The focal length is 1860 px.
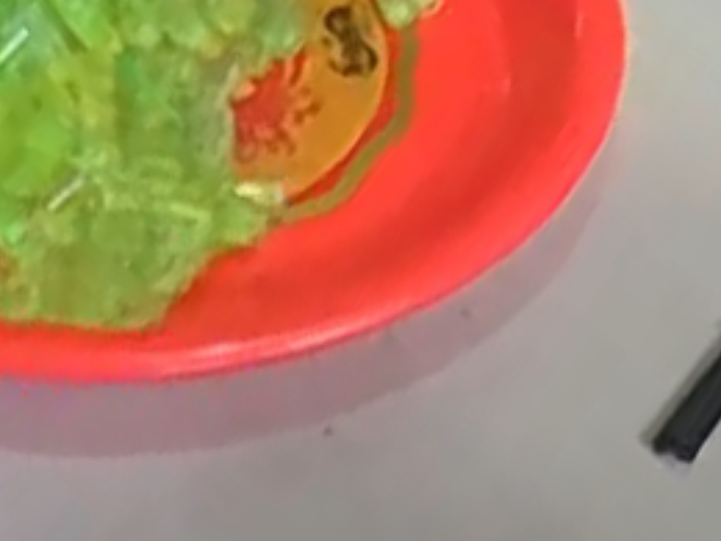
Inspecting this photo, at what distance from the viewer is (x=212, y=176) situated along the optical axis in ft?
1.545

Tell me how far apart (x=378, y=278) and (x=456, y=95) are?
69 millimetres

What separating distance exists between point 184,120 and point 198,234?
41 millimetres

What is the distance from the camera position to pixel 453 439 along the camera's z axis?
0.437 m

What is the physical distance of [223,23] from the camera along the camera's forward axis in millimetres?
517

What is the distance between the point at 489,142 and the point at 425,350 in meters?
0.064

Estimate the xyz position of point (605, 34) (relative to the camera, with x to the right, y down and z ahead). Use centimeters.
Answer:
(6.8, -6.5, 50.9)

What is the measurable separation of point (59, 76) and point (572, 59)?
139 mm

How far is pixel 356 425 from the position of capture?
442mm

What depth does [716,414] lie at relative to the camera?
0.449 metres

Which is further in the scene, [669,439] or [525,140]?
[525,140]

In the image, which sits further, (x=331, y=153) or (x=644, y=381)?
(x=331, y=153)

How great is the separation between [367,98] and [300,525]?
0.148 meters

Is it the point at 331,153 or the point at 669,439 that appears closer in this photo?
the point at 669,439

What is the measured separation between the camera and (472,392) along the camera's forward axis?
450 millimetres

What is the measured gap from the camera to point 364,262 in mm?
477

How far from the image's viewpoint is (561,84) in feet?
1.642

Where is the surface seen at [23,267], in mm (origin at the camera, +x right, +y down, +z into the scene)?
(-80, -1, 442)

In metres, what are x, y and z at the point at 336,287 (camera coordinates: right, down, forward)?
(-0.006, 0.004, 0.471)

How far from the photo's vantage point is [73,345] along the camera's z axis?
1.432 ft

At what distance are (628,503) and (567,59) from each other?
0.133m
